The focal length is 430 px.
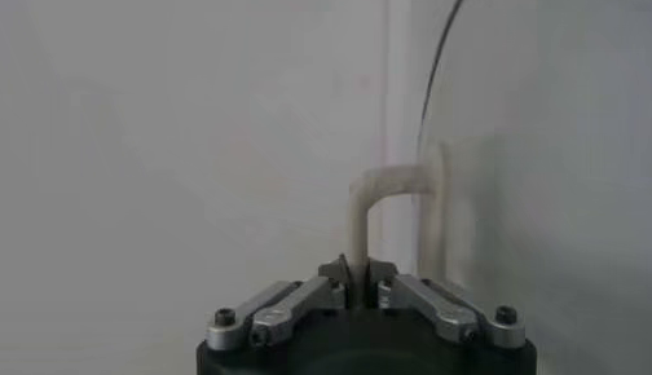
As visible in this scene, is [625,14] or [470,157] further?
[470,157]

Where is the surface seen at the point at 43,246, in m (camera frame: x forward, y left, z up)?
(0.552, 0.365, -0.075)

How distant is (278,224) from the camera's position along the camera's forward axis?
22.57 inches

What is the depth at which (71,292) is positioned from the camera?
55.8cm

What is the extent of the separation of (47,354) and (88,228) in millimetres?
173

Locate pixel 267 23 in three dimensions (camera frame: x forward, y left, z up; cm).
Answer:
(55.1, 7.8, 21.5)

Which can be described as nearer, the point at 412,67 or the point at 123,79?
the point at 412,67

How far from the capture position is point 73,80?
54.6cm

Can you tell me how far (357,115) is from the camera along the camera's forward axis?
0.563 metres

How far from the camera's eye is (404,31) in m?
0.440

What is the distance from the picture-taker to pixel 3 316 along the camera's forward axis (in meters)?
0.554

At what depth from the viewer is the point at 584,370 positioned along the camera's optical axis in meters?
0.155

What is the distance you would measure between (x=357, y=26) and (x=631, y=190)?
19.02 inches

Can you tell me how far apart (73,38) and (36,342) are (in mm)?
397

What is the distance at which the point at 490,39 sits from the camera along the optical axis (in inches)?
8.92

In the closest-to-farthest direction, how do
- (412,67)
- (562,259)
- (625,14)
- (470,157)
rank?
(625,14)
(562,259)
(470,157)
(412,67)

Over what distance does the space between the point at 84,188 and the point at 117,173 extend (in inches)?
1.77

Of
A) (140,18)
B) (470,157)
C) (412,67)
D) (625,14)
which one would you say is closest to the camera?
(625,14)

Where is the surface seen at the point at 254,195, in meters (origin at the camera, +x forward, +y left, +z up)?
(0.568, 0.095, -0.011)

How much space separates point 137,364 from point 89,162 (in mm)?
272

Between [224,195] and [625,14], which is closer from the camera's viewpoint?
[625,14]

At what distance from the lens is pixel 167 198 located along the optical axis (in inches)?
22.08

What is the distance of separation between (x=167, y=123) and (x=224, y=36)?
0.446 feet
